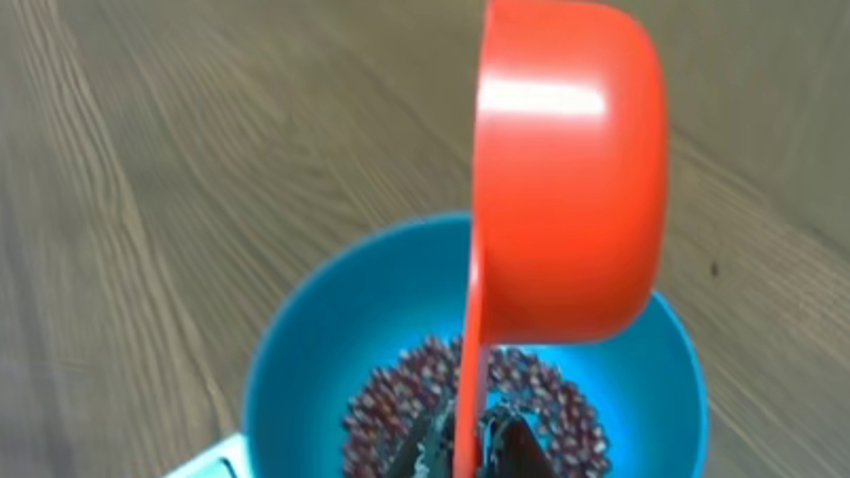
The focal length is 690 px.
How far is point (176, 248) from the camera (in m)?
0.434
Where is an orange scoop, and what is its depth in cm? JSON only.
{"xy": [571, 111], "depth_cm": 10.0}
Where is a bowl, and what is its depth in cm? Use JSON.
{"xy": [379, 297], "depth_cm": 31.8}
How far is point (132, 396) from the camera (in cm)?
35.7
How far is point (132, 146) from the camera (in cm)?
50.5
